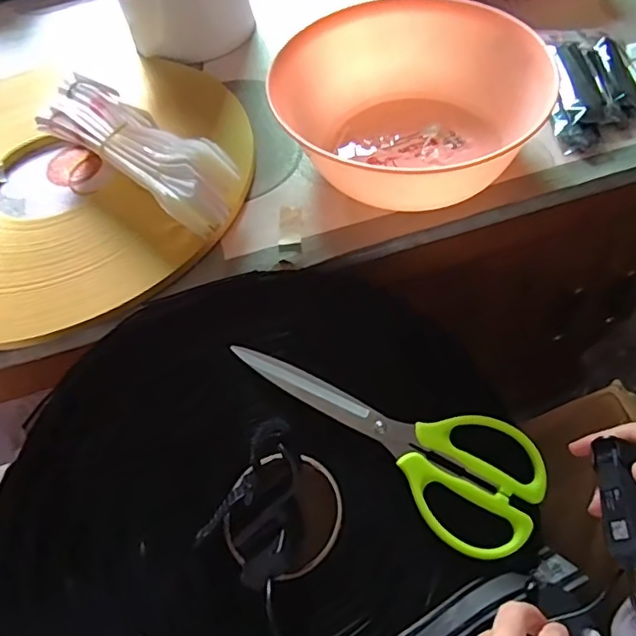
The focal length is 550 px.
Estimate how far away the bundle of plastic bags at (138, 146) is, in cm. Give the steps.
Edges: (58, 88), (235, 209)
Real size across the line of sight ≈ 19.5 cm
Apparent size = √((235 - 58)² + (209 - 88)²) = 214 px
Distance from the camera = focal length · real size / apparent size = 550 · 19.5 / 214 = 50.1 cm
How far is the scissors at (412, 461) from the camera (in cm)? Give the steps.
Edges: (242, 347), (480, 560)
Real size across the line of sight ≈ 23.7 cm
Apparent size = √((480 - 242)² + (560 - 347)²) = 319 px
Distance from the camera = focal length · real size / apparent size = 550 · 23.7 / 319 = 40.9 cm
